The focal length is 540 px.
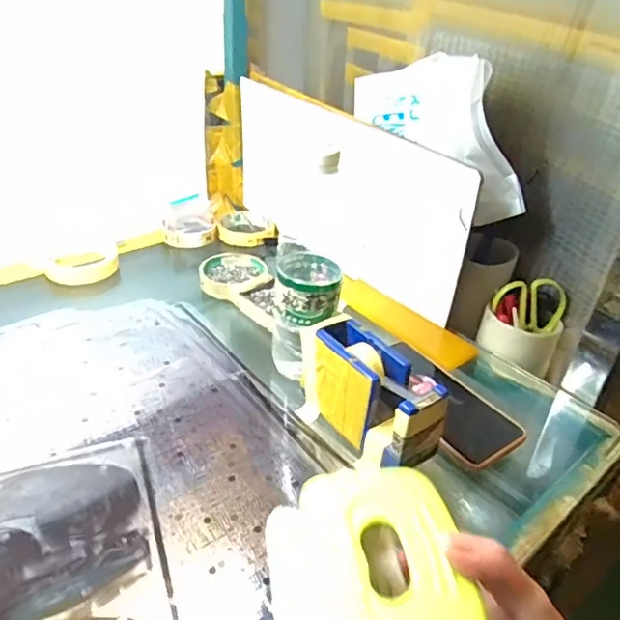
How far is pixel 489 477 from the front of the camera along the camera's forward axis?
66.2 cm

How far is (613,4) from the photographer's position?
51.0 centimetres

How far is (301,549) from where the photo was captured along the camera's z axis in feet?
0.917

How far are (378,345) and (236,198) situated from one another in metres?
0.513

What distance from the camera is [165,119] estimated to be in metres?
0.811

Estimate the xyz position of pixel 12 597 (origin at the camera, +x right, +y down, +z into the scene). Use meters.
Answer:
(-0.185, 0.179, 0.336)

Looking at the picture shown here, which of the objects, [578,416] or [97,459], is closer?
[97,459]

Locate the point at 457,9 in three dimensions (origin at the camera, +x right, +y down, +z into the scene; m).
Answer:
(0.187, -0.382, 0.684)

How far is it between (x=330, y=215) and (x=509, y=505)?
0.426m

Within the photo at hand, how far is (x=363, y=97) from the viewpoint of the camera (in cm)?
65.9

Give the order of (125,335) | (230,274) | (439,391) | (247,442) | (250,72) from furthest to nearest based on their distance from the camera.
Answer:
1. (250,72)
2. (230,274)
3. (125,335)
4. (247,442)
5. (439,391)

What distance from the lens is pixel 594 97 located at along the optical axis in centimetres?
54.0

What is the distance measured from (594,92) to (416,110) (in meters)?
0.175

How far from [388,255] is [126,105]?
0.460 metres

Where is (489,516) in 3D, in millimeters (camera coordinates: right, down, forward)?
(207, 238, 622)

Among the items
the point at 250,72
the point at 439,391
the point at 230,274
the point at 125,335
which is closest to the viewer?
the point at 439,391

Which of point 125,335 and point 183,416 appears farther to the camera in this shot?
point 125,335

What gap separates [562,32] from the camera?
560mm

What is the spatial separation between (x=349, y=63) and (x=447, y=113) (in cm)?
35.1

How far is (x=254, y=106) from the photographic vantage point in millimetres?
783

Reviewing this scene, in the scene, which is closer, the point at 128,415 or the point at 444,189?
the point at 128,415

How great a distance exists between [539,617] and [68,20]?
877 mm

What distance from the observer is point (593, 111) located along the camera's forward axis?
54.6 centimetres
